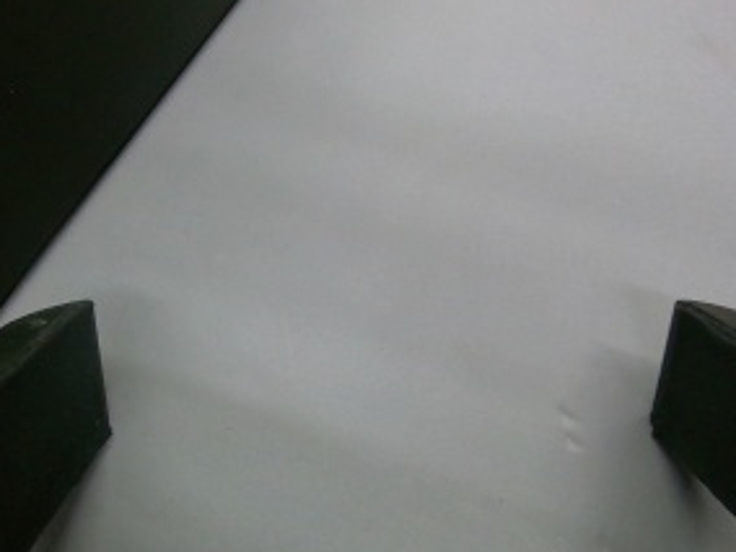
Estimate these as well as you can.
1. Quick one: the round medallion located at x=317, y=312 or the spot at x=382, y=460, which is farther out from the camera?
no round medallion visible
